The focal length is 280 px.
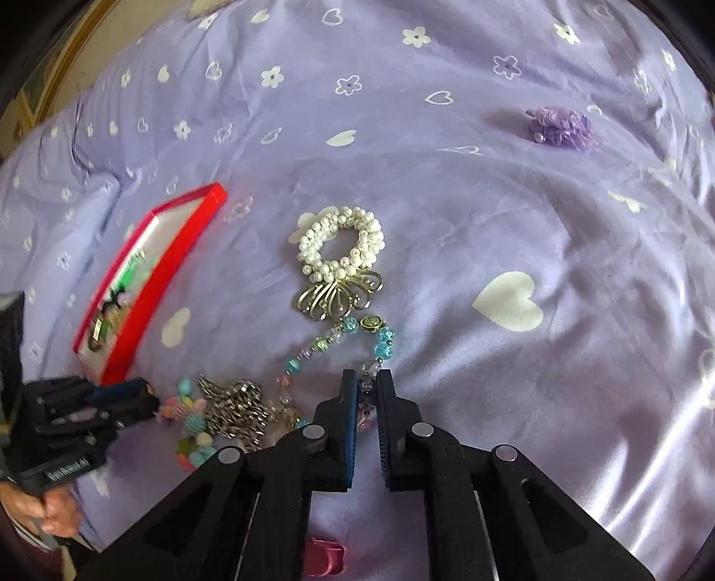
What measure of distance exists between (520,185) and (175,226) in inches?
17.21

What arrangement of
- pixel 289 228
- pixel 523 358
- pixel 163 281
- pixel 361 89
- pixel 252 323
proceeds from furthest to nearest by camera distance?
pixel 361 89 > pixel 163 281 > pixel 289 228 > pixel 252 323 > pixel 523 358

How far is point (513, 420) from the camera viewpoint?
0.297 ft

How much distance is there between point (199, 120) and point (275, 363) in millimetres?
550

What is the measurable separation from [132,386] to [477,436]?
0.235 meters

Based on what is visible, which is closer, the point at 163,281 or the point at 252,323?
the point at 252,323

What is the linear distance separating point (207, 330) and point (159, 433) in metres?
0.085

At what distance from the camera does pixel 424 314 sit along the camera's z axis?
0.136m

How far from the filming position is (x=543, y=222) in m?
0.139

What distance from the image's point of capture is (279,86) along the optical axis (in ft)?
1.115

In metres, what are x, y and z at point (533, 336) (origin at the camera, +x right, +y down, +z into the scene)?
(0.079, 0.014, 0.109)

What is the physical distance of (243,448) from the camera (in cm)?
11.7

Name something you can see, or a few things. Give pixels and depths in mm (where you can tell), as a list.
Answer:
- blue beaded bracelet [358,340]
- pearl scrunchie [342,244]: 178 mm

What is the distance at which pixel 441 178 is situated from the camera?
18.1 cm

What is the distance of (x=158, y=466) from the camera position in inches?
4.57

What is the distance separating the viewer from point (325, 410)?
0.303 ft

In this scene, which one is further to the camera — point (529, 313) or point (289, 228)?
point (289, 228)

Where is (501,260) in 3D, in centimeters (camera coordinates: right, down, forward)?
(7.8, -2.5, 13.8)
